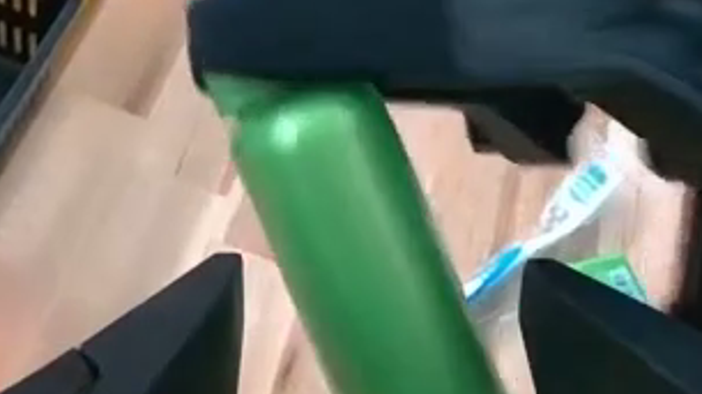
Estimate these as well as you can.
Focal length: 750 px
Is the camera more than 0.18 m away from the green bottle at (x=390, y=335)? No
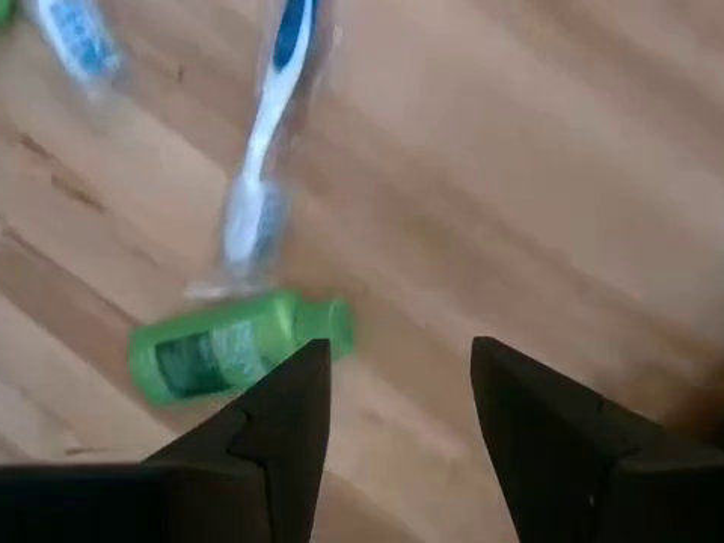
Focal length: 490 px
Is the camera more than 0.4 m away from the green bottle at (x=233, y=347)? No
